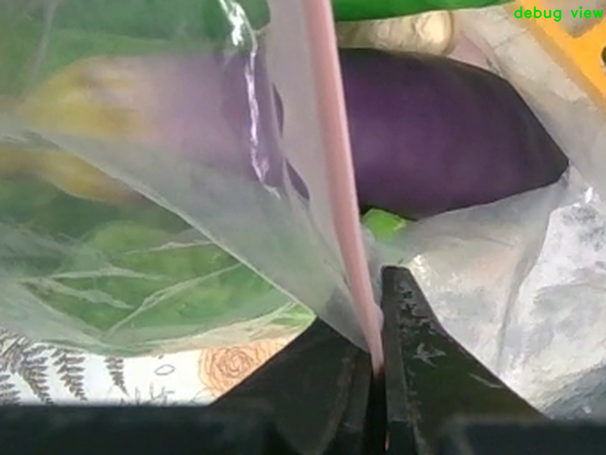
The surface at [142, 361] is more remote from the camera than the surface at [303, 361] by 11.0 inches.
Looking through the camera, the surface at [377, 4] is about 7.0 inches away.
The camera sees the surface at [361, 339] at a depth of 4.0 inches.
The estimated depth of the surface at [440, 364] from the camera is 3.7 inches.
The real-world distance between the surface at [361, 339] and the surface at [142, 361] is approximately 11.4 inches.
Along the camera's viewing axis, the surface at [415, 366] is 3.7 inches out.
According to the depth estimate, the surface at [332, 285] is 4.2 inches from the camera.
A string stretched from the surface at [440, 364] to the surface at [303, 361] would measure 0.7 inches.
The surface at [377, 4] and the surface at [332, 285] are 3.7 inches apart.
